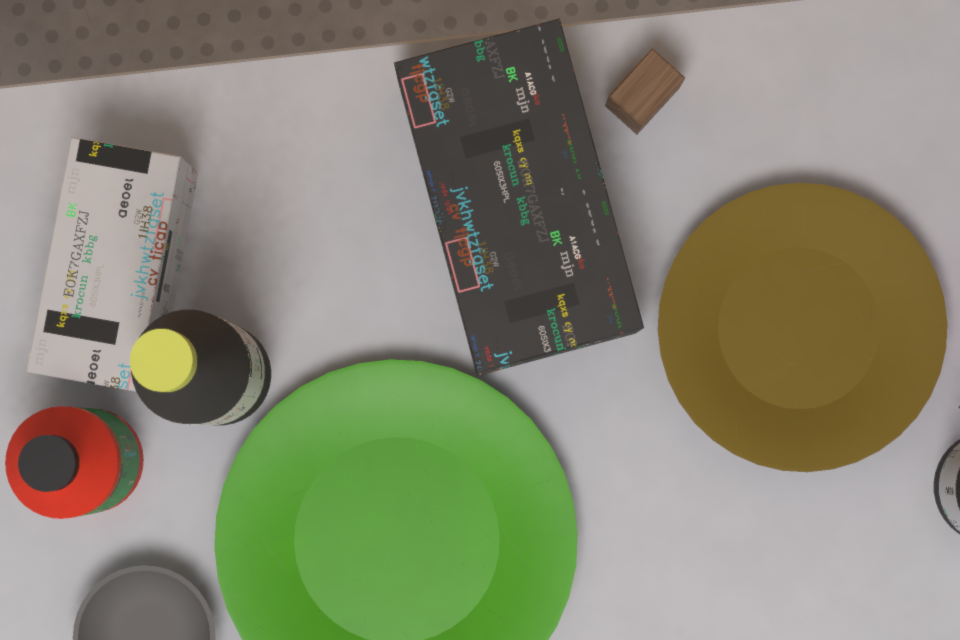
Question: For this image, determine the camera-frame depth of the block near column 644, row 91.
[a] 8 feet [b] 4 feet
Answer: b

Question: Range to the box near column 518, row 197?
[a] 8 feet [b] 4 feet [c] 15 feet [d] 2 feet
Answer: b

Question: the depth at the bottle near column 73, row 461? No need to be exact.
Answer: 4 feet

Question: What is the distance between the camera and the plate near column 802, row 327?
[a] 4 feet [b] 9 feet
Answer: a

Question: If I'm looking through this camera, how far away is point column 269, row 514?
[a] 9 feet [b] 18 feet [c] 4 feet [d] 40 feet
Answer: c

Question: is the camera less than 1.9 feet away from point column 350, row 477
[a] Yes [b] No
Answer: b

